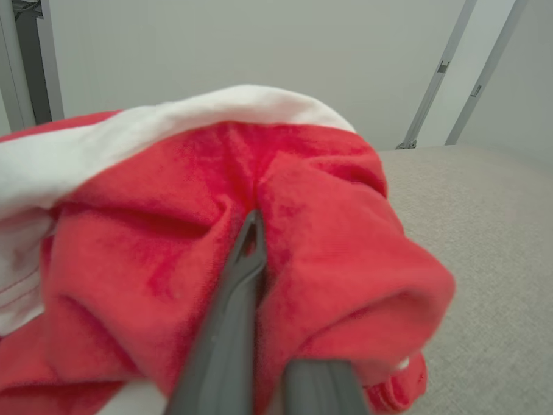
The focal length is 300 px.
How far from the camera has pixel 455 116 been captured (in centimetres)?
100.5

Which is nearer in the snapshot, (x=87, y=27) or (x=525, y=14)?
(x=87, y=27)

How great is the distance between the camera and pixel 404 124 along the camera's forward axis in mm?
1047

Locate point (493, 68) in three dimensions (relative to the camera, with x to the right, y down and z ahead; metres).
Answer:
(0.646, -0.415, 0.874)

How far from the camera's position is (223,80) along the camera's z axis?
0.585 metres

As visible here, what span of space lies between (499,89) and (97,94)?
40.56 inches

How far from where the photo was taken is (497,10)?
2.702ft

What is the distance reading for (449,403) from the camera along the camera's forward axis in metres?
0.161

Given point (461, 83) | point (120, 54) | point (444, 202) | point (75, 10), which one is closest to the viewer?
point (444, 202)

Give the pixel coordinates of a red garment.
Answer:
[126, 247]

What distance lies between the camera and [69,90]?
1.481 feet

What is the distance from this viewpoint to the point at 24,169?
78 mm

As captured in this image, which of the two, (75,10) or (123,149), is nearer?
(123,149)

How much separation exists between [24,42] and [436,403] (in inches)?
23.69

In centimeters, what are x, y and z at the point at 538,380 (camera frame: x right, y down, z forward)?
(16.3, 10.8, 18.1)

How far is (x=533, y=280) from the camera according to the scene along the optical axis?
0.262m

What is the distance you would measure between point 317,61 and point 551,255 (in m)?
0.579

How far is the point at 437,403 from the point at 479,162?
49.5 cm
